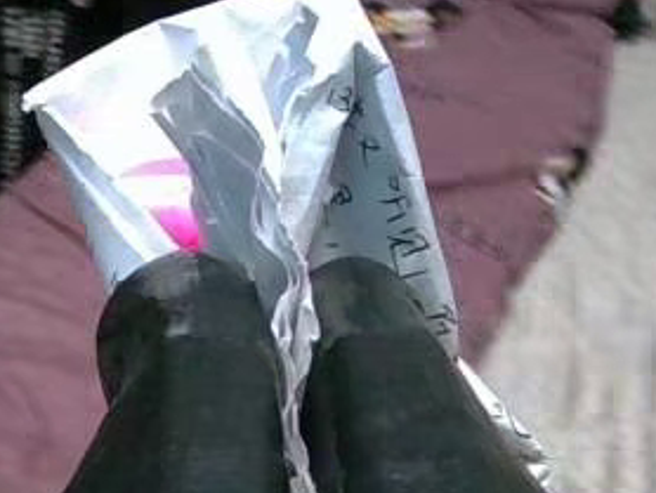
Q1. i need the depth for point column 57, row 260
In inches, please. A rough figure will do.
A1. 28

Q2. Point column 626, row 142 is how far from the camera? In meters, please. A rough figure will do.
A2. 1.07

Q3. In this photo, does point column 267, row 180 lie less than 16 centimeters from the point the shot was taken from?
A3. Yes

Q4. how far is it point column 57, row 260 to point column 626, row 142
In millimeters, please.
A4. 641

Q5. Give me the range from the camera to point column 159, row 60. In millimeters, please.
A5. 112

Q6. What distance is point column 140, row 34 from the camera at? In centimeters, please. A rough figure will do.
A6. 11

